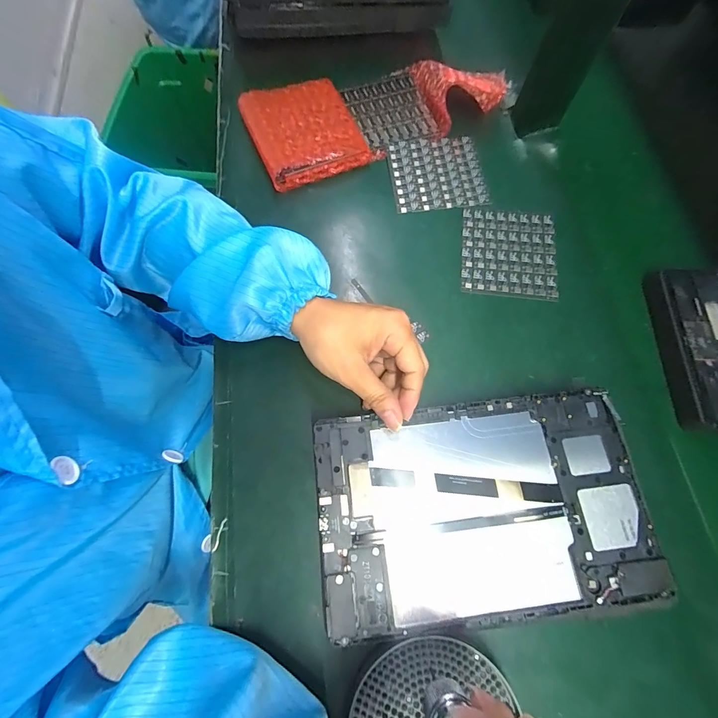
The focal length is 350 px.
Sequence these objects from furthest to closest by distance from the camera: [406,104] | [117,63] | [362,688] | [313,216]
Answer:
[117,63] > [406,104] > [313,216] > [362,688]

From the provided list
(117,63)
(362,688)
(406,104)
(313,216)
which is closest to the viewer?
(362,688)

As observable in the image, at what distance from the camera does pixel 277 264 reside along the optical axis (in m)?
0.264

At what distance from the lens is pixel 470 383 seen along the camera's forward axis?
319mm

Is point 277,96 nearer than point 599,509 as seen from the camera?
No

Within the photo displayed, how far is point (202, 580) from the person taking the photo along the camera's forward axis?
15.68 inches

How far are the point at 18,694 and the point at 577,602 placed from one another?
348 mm

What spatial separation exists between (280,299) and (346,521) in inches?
6.67

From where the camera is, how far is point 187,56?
26.36 inches

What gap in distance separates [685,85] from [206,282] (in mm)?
960

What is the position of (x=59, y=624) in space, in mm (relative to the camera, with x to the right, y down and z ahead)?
(-200, 177, 236)

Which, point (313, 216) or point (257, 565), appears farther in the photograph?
point (313, 216)

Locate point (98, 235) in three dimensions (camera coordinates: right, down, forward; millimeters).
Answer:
(-206, -97, 278)

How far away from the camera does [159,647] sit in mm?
250

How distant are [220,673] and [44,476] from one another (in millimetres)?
167

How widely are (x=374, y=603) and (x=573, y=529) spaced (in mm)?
153

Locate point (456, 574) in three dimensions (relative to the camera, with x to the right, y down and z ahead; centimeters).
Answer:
(6.9, 15.3, 25.0)

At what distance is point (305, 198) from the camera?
38.9cm

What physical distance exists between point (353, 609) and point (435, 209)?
1.226 ft

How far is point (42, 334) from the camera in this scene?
0.238 meters

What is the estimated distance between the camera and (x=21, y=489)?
8.21 inches

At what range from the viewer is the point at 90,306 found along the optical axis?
0.852ft

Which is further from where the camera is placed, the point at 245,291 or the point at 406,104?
the point at 406,104
